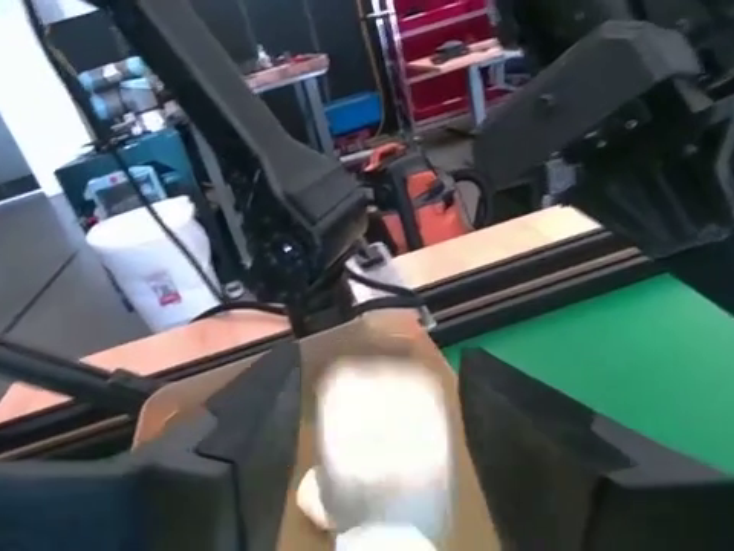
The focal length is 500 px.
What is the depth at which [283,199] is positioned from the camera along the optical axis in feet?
1.050

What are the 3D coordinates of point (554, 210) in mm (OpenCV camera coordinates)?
(207, -72, 562)

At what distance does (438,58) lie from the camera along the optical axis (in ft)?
9.855

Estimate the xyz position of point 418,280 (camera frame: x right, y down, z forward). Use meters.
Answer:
(0.050, 0.005, 0.493)

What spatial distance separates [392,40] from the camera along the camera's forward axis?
3111mm

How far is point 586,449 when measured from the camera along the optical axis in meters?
0.065

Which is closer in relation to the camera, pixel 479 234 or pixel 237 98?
pixel 237 98

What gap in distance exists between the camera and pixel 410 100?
331.1 centimetres

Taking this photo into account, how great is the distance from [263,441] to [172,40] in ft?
1.053

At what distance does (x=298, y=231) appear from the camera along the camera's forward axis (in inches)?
12.73

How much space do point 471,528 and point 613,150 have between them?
0.634 feet

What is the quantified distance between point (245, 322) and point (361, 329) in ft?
0.677

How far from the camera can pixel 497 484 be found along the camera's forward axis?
8.7 centimetres

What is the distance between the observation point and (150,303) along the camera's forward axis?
211.7 centimetres

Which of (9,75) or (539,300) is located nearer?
(539,300)

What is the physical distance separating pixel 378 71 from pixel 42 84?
8.781 feet

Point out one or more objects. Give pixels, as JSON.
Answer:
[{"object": "whitish garlic bulb", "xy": [375, 429]}]

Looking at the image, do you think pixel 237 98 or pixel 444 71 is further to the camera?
pixel 444 71
